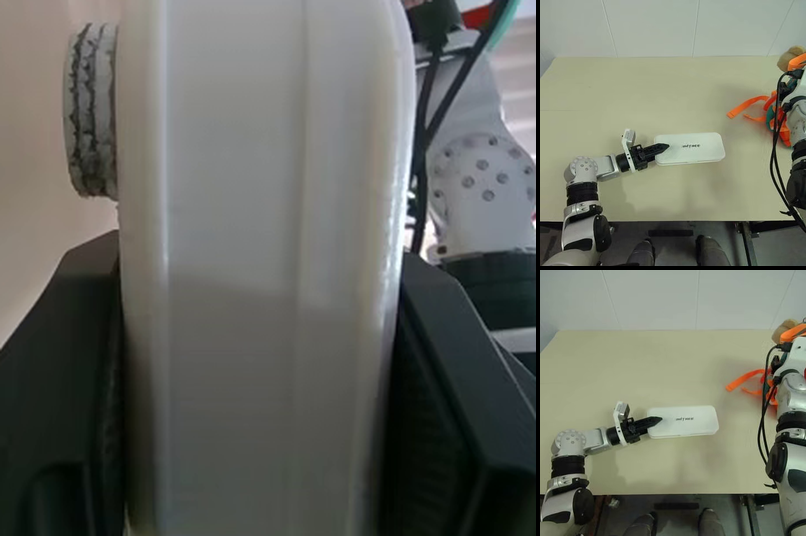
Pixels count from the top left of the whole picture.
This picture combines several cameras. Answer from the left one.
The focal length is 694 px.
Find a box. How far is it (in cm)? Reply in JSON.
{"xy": [251, 274], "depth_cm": 6.4}
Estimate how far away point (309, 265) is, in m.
0.064
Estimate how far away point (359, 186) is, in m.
0.064
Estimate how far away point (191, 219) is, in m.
0.064
